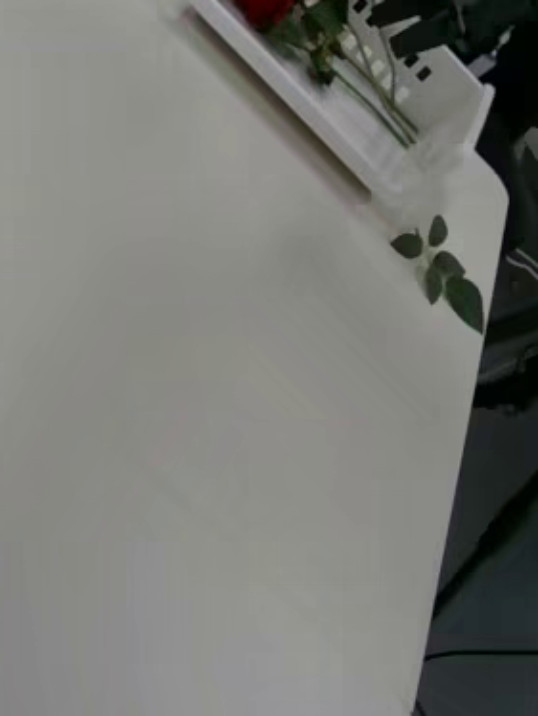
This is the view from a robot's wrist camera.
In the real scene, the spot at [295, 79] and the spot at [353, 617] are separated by 61.1 cm, point to point.
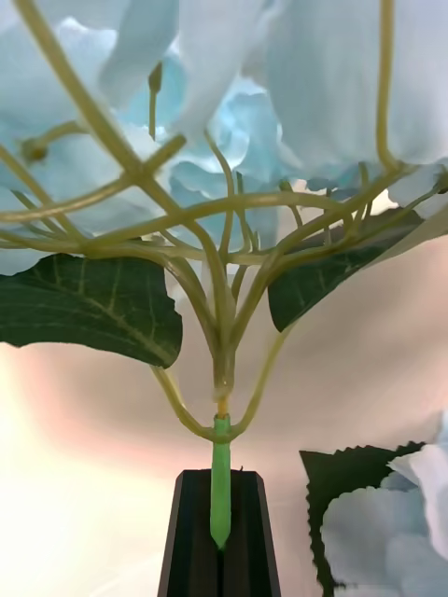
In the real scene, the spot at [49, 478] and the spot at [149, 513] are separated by 4.6 cm, point to point.
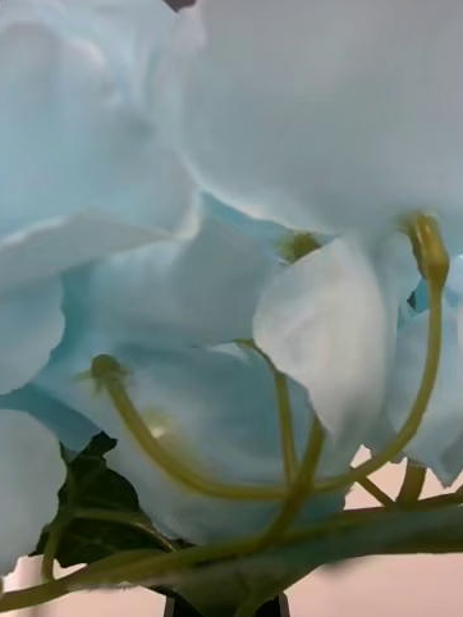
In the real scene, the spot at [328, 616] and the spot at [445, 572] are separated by 10.4 cm, point to point.
